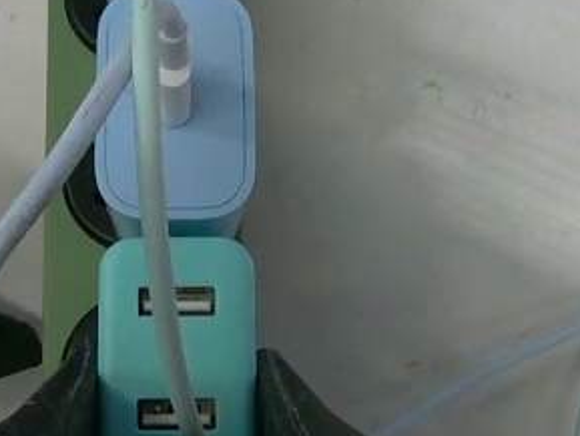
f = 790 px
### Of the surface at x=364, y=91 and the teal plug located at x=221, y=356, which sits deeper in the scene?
The surface at x=364, y=91

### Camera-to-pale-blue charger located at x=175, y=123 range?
About 13.7 centimetres

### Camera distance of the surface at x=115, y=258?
About 13.2 centimetres

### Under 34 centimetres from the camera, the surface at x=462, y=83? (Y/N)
Y

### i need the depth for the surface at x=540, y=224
About 19.8 centimetres

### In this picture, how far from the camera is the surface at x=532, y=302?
About 19.6 centimetres

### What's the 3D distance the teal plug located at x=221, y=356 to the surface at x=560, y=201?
About 10.3 centimetres

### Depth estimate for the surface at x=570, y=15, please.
About 20.0 centimetres

